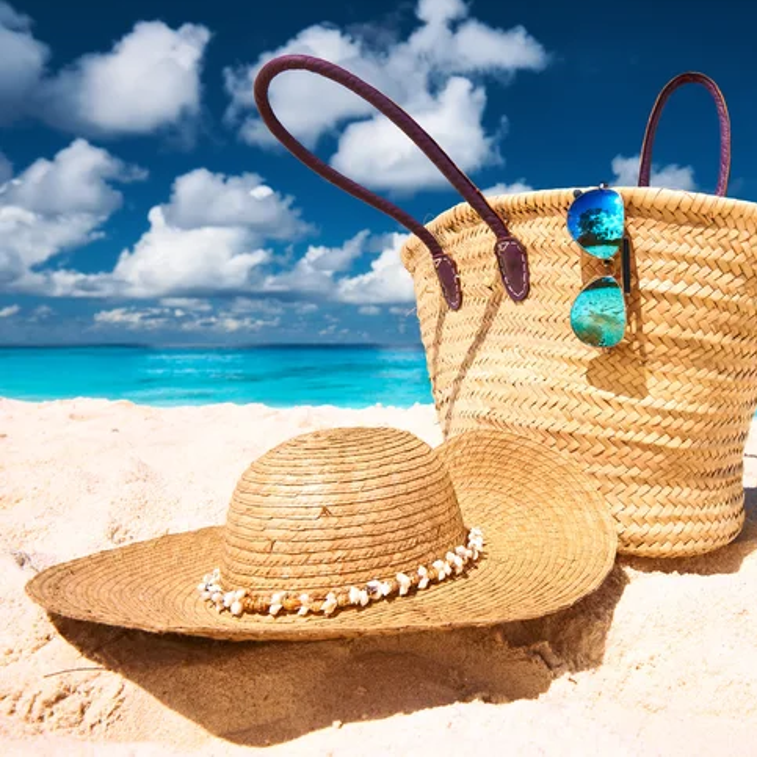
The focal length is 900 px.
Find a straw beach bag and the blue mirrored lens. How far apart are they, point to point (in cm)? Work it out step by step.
Straw beach bag: at (627, 386), depth ≈ 81.8 cm
Blue mirrored lens: at (597, 221), depth ≈ 77.3 cm
Offset in the image plane ≈ 14.7 cm
Depth offset = 81.8 - 77.3 = 4.5 cm
Total distance = sqrt(offset in the image plane^2 + depth offset^2) = sqrt(14.7^2 + 4.5^2) = 15.4 cm
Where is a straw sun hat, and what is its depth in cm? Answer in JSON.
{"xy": [361, 546], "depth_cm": 67.8}
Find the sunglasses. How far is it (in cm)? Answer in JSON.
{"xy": [605, 246], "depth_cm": 77.8}
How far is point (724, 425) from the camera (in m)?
0.861
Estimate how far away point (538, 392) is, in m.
0.854
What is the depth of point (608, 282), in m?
0.789
